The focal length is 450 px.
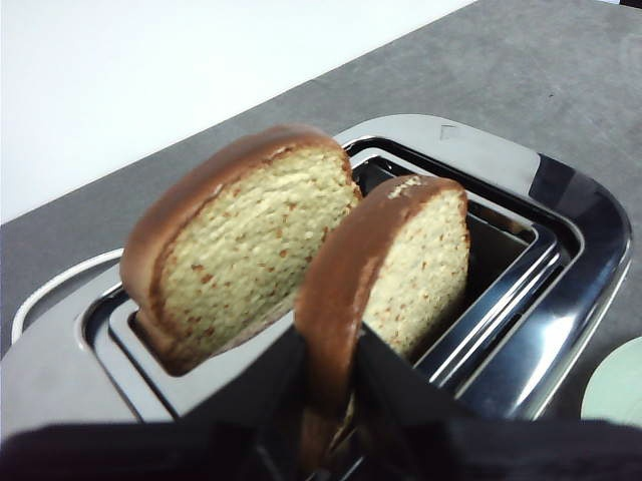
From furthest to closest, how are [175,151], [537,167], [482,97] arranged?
1. [482,97]
2. [175,151]
3. [537,167]

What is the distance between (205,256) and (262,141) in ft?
0.164

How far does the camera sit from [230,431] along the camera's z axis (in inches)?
2.51

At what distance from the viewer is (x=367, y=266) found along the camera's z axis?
0.110 meters

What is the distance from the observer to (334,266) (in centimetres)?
11.4

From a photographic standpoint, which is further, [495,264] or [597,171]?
[597,171]

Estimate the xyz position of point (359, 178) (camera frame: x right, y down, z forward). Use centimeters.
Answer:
(1.6, -3.3, 23.7)

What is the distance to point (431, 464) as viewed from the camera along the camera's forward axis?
0.060m

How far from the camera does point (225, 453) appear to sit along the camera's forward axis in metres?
0.061

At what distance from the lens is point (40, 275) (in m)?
0.457

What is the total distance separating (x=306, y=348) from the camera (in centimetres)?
11.3

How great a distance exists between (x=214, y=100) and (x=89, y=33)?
167 millimetres

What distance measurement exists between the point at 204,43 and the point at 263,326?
1.545 feet

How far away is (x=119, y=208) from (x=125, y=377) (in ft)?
1.292

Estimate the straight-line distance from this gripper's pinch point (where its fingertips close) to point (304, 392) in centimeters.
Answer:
2.2

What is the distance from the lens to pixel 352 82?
0.686 meters

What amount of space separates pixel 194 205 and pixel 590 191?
0.562 ft

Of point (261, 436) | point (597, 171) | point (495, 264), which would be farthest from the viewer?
point (597, 171)

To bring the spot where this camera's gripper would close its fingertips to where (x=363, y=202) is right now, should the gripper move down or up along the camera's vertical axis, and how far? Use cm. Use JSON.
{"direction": "up", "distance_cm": 3.8}

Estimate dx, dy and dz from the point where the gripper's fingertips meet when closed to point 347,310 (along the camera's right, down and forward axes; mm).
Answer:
(5, -11, -25)

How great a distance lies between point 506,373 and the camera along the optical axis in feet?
0.496

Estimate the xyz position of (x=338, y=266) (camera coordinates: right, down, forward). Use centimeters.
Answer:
(0.3, 0.6, 11.3)

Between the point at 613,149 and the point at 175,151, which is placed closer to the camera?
the point at 613,149

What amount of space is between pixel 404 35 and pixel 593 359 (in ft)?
2.082

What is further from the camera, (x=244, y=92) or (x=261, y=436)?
(x=244, y=92)

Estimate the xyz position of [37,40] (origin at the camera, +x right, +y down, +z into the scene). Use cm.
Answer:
(-28.2, -19.5, 44.3)

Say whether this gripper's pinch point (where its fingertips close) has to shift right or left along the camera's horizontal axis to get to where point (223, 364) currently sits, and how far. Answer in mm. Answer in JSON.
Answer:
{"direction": "left", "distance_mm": 37}
